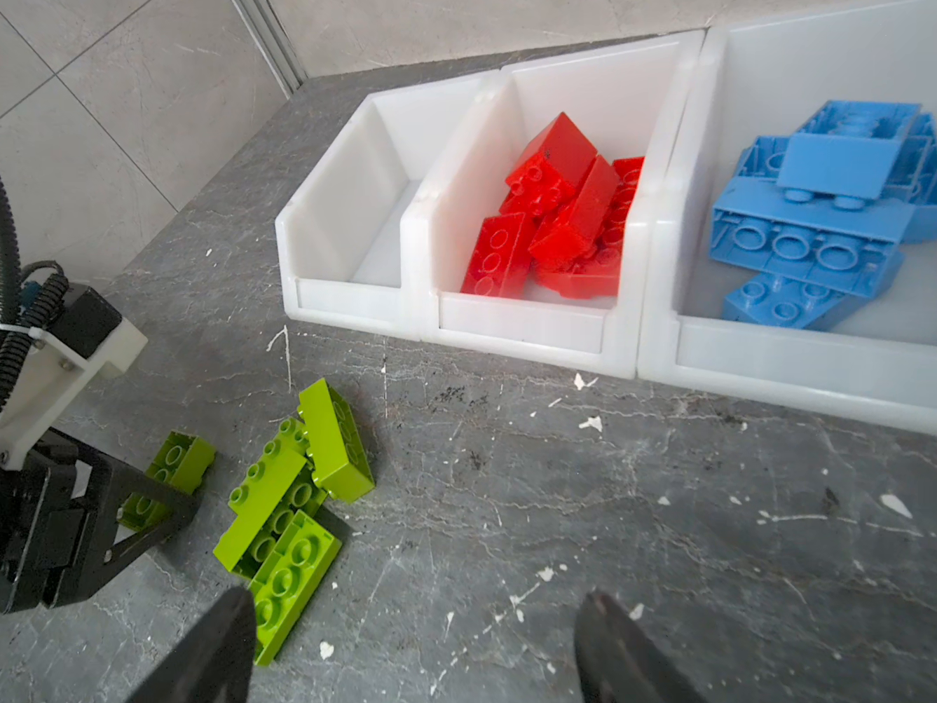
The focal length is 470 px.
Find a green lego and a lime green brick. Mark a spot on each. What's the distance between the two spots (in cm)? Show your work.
Green lego: pixel (336, 441), depth ≈ 26.1 cm
Lime green brick: pixel (275, 485), depth ≈ 25.9 cm
Offset across the image ≈ 4.0 cm
Depth offset = 26.1 - 25.9 = 0.2 cm
Total distance = sqrt(offset across the image^2 + depth offset^2) = sqrt(4.0^2 + 0.2^2) = 4.0 cm
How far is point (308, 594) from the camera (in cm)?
24.4
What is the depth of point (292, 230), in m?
0.33
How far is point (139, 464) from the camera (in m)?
0.37
